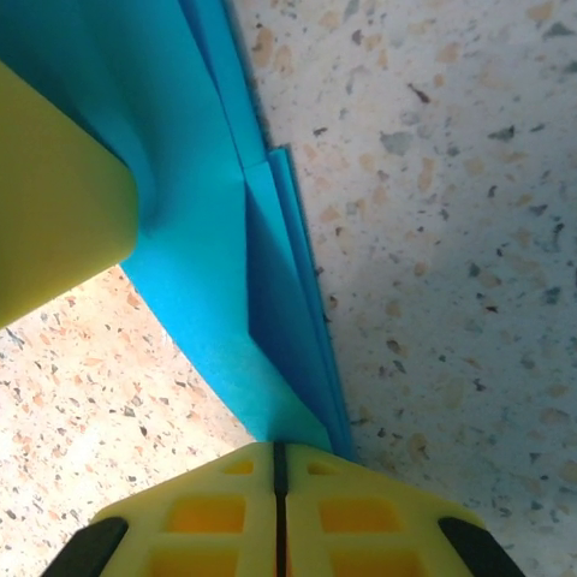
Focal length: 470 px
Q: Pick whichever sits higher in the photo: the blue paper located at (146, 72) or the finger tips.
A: the blue paper located at (146, 72)
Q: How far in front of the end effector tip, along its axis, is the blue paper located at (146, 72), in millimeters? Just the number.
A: 20
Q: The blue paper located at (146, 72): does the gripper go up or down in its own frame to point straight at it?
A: up
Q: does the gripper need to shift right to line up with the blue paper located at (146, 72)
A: no
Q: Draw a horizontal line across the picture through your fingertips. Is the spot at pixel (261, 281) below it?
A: no
